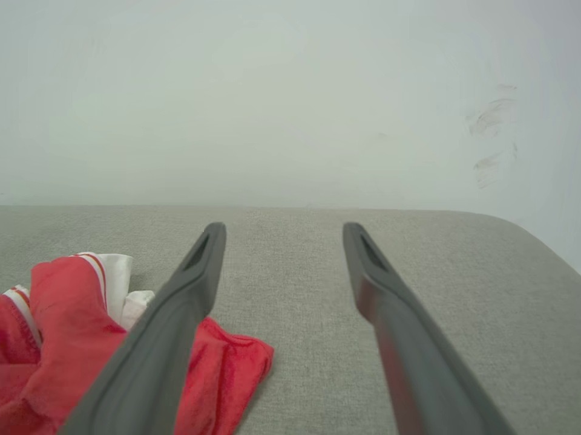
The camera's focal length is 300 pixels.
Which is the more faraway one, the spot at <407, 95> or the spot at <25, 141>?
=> spot at <25, 141>
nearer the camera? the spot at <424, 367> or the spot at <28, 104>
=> spot at <424, 367>
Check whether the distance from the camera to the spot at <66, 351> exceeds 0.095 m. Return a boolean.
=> True
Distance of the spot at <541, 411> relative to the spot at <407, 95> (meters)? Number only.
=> 0.492
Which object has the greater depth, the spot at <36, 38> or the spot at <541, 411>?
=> spot at <36, 38>
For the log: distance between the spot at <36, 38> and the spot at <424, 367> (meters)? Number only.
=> 0.777
